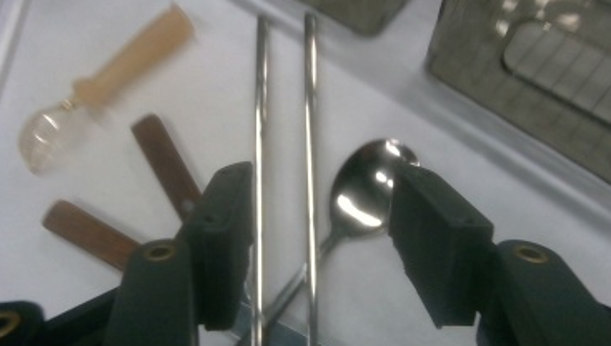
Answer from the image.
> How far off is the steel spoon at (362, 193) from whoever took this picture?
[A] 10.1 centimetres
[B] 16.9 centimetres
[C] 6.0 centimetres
B
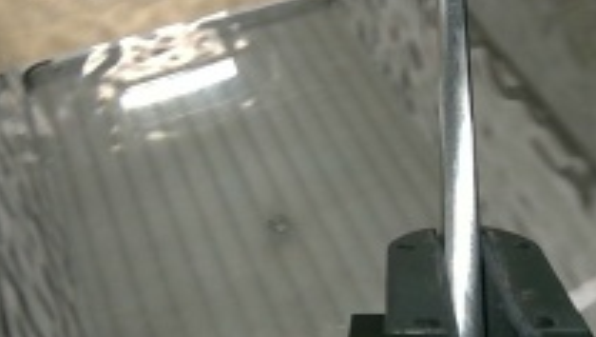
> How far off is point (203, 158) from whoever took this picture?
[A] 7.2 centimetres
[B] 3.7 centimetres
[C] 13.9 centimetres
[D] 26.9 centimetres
D
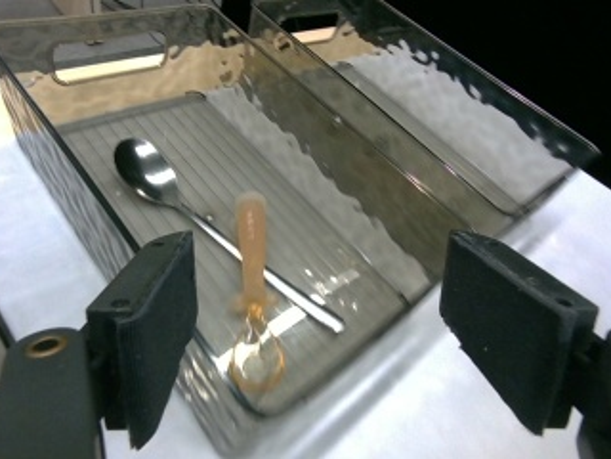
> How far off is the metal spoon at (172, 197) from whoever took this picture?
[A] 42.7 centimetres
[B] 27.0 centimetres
B
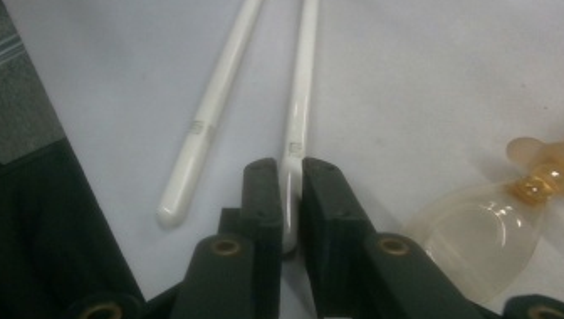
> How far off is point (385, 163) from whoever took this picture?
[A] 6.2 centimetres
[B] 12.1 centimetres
B
